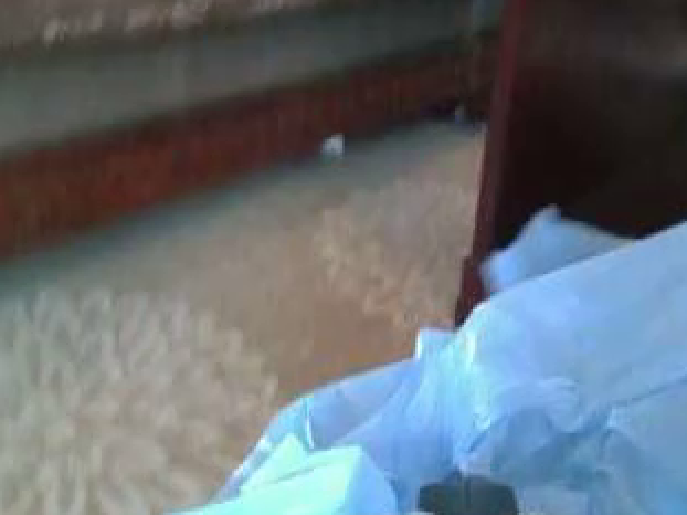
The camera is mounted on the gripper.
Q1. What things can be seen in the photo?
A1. Pale blue plastic, patterned carpet, dark reddish-brown furniture

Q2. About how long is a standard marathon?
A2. About 42.2 kilometres

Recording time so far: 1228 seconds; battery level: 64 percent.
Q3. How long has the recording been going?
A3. It has been going for 1228 seconds.

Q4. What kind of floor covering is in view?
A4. A beige and brown patterned carpet

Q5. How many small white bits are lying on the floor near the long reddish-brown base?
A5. There is one clear small white bit there.

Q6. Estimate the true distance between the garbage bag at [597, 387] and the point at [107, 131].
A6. 0.767 metres.

